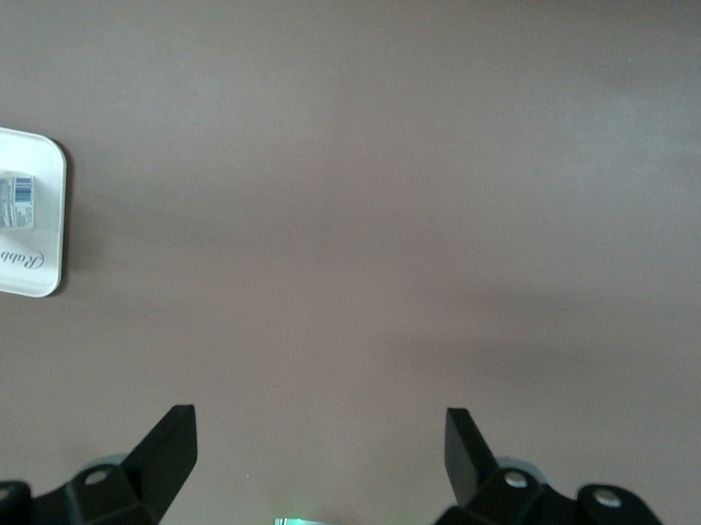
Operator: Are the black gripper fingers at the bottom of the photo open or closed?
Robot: Open
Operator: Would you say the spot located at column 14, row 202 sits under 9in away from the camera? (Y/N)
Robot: N
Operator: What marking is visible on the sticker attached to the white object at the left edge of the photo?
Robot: The sticker bears a barcode made up of dark stripes.
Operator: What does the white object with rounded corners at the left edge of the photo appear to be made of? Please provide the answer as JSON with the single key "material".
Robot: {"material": "plastic"}
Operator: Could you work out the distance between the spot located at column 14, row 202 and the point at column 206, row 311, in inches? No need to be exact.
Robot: 11in
